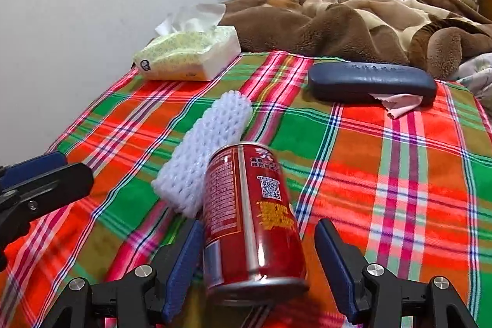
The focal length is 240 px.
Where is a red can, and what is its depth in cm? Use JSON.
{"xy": [252, 218], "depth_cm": 10.6}
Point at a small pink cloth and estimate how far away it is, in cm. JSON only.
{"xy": [402, 103], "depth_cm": 20.4}
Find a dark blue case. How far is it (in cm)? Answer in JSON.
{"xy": [372, 82], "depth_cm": 20.7}
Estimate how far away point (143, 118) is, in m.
0.265
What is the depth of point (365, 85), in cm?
20.9
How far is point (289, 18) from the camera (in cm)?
40.5
